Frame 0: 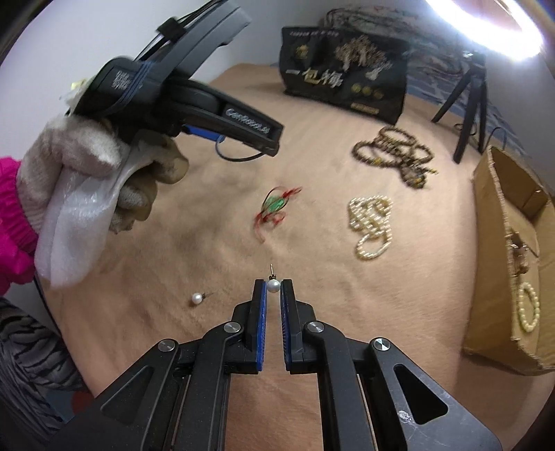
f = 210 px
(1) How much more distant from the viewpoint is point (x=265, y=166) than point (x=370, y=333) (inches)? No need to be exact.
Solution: Roughly 4in.
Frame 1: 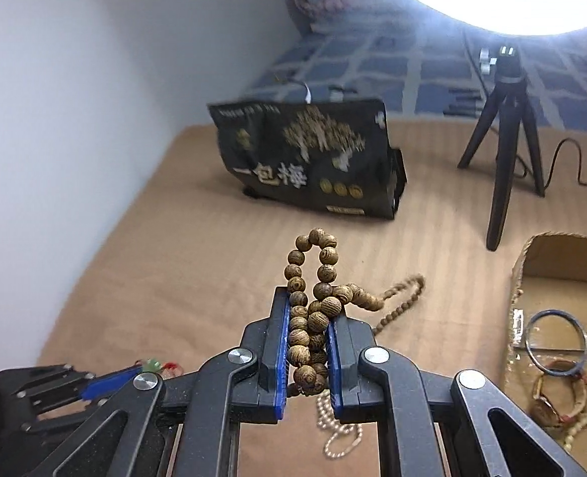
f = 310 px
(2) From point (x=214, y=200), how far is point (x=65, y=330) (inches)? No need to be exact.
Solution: Looks like 14in.
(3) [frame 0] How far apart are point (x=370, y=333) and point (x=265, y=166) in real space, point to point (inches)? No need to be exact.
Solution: Somewhere around 8in.
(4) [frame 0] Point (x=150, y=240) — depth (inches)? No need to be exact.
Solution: 8in, roughly.
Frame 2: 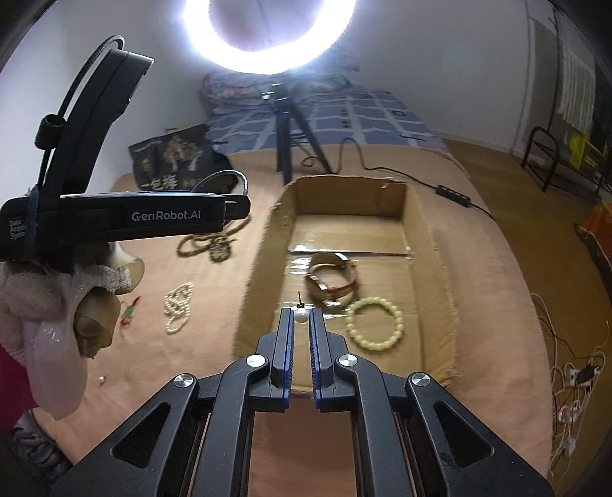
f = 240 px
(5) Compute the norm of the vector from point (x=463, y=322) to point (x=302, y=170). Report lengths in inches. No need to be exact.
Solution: It's about 16in.
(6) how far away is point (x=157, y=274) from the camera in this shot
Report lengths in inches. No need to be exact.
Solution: About 12in.
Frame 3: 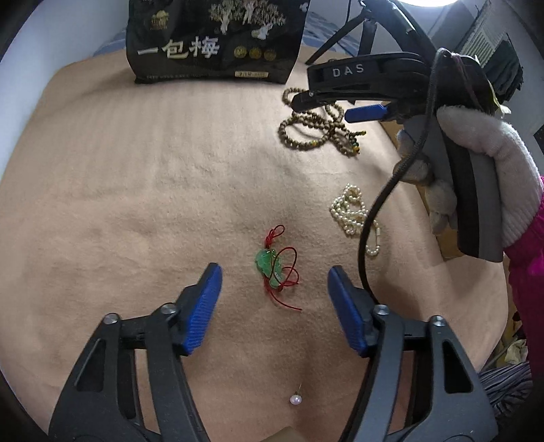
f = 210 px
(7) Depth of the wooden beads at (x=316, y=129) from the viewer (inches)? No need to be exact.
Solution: Somewhere near 9in.
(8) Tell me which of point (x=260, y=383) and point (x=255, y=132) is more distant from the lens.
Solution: The farther one is point (x=255, y=132).
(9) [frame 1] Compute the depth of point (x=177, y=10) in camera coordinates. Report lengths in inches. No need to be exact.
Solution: It's about 21in away.
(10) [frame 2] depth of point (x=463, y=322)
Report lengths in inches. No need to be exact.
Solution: About 8in.
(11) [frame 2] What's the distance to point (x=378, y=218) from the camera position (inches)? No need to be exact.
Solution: It's 13in away.
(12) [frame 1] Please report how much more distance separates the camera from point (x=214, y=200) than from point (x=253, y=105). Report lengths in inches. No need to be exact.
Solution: Point (x=214, y=200) is farther by 6in.
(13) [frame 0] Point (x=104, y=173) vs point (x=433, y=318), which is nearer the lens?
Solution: I'd say point (x=104, y=173).
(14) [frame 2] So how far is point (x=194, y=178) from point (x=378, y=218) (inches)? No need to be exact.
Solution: approx 13in
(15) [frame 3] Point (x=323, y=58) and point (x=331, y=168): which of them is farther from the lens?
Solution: Farther: point (x=323, y=58)
